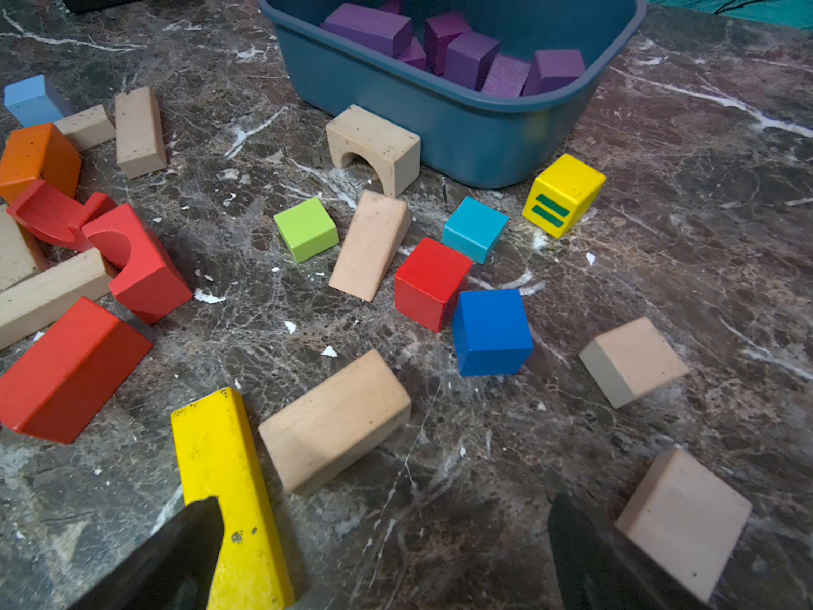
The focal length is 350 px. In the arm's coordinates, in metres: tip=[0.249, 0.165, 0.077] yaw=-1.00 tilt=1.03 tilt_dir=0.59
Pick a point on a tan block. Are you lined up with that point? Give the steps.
Tan block: pixel (684, 517)
Where the gripper would land if lowered vertically: (386, 534)
Gap right in the picture ≈ 0.116 m
Gap up in the picture ≈ 0.004 m
Picture right, in the arm's axes = (cos(yaw), sin(yaw)) = (cos(-1.00), sin(-1.00)) = (0.540, -0.841)
Picture up, in the arm's axes = (-sin(yaw), cos(yaw)) = (0.841, 0.540)
Move = gap right × picture right + gap up × picture up = 0.116 × (0.540, -0.841) + 0.004 × (0.841, 0.540) = (0.066, -0.095) m
Target = tip + move = (0.249, 0.165) + (0.066, -0.095) = (0.315, 0.070) m
Length of the move = √(0.066² + (-0.095)²) = 0.116 m
Lined up (within 0.02 m)? 0.116 ≥ 0.02, so no
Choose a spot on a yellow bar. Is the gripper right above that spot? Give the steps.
Yellow bar: pixel (230, 485)
Where the gripper would land if lowered vertically: (386, 534)
Gap right in the picture ≈ -0.066 m
Gap up in the picture ≈ 0.015 m
Picture right, in the arm's axes = (cos(yaw), sin(yaw)) = (cos(-1.00), sin(-1.00)) = (0.540, -0.841)
Picture up, in the arm's axes = (-sin(yaw), cos(yaw)) = (0.841, 0.540)
Move = gap right × picture right + gap up × picture up = -0.066 × (0.540, -0.841) + 0.015 × (0.841, 0.540) = (-0.023, 0.064) m
Target = tip + move = (0.249, 0.165) + (-0.023, 0.064) = (0.226, 0.229) m
Length of the move = √((-0.023)² + 0.064²) = 0.068 m
Lined up (within 0.02 m)? 0.068 ≥ 0.02, so no
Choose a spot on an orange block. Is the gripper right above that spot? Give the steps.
Orange block: pixel (36, 156)
Where the gripper would land if lowered vertically: (386, 534)
Gap right in the picture ≈ -0.237 m
Gap up in the picture ≈ 0.203 m
Picture right, in the arm's axes = (cos(yaw), sin(yaw)) = (cos(-1.00), sin(-1.00)) = (0.540, -0.841)
Picture up, in the arm's axes = (-sin(yaw), cos(yaw)) = (0.841, 0.540)
Move = gap right × picture right + gap up × picture up = -0.237 × (0.540, -0.841) + 0.203 × (0.841, 0.540) = (0.043, 0.309) m
Target = tip + move = (0.249, 0.165) + (0.043, 0.309) = (0.292, 0.474) m
Length of the move = √(0.043² + 0.309²) = 0.312 m
Lined up (within 0.02 m)? 0.312 ≥ 0.02, so no
